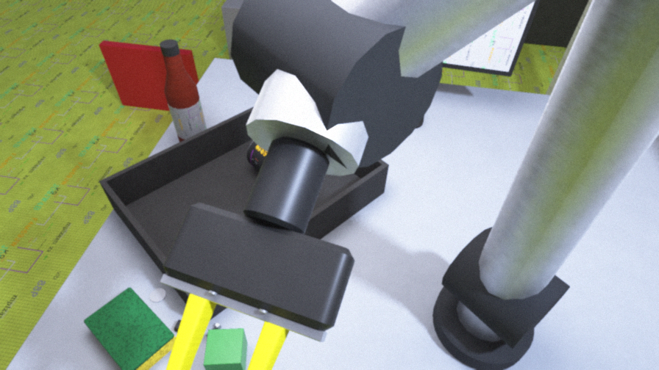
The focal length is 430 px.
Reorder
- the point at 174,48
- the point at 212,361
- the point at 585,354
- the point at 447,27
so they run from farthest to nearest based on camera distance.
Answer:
the point at 174,48 > the point at 585,354 > the point at 212,361 > the point at 447,27

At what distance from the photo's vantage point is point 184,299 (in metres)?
0.638

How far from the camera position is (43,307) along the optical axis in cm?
136.3

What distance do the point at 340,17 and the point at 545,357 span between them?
58.2cm

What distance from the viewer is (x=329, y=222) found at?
0.737 metres

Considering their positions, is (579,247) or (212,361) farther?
(579,247)

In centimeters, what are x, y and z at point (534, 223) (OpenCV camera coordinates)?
(19.4, 3.7, 40.7)

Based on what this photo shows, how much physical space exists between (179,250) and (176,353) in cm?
6.1

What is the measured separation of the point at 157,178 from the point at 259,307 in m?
0.619

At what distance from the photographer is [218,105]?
1005mm

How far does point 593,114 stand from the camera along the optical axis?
0.307m

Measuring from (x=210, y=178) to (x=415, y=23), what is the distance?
660mm

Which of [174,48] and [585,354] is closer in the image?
[585,354]

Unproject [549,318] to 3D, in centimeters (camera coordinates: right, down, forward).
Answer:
(33.6, 20.4, 65.7)

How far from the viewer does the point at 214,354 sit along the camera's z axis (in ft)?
1.834

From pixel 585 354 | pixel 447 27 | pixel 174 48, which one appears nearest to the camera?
pixel 447 27

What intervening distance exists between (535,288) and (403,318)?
222mm

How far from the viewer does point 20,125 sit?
197.2cm

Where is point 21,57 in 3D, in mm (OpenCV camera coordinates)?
(-1691, -701, 2365)

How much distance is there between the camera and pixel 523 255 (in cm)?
44.4

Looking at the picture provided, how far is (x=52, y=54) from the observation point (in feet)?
7.854

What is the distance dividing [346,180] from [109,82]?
74.05 inches
